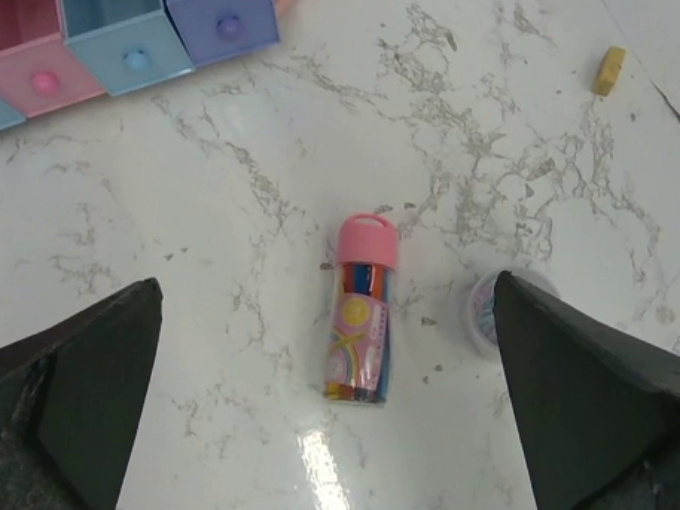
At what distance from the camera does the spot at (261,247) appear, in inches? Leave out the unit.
17.9
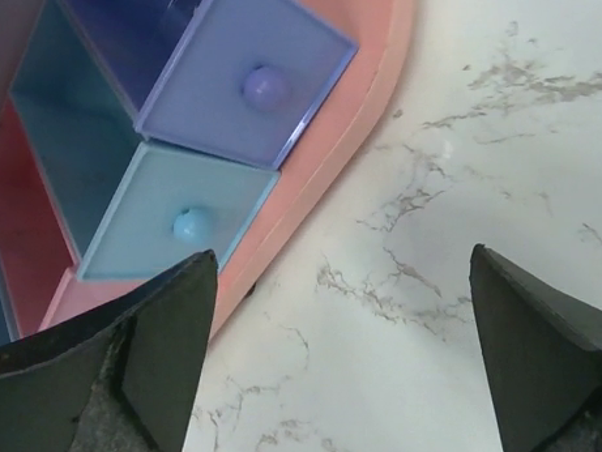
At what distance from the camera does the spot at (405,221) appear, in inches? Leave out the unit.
9.5
